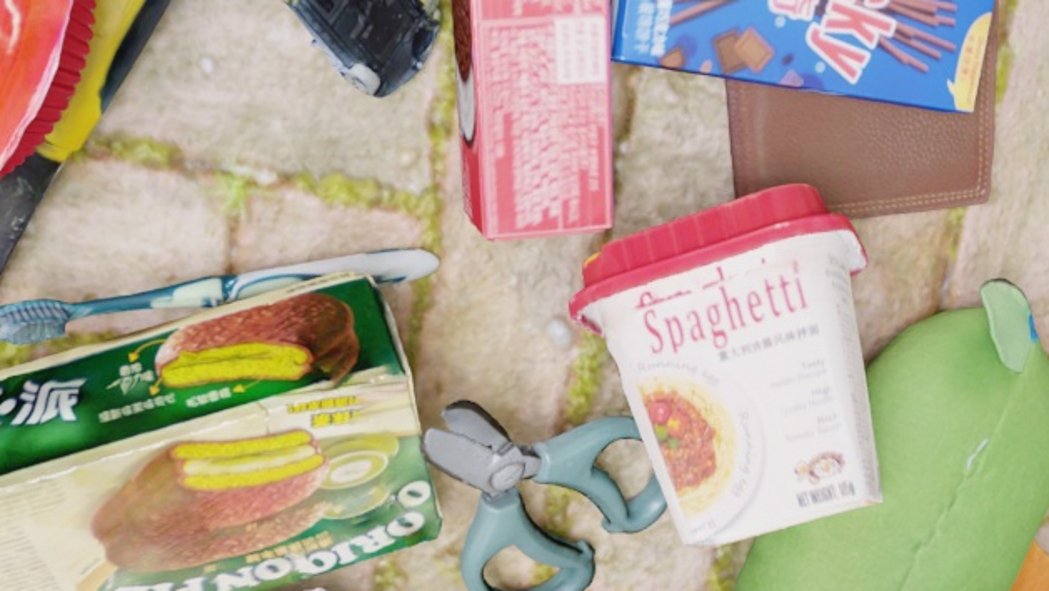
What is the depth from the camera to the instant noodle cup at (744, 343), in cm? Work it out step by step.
Edges: (696, 212), (799, 524)
True size parallel to the image plane ≈ 13.5 cm
Apparent size = √((799 - 696)² + (524 - 212)²) = 329 px
Focal length ≈ 1530 px
Distance = focal length · true size / apparent size = 1530 · 13.5 / 329 = 62.8 cm
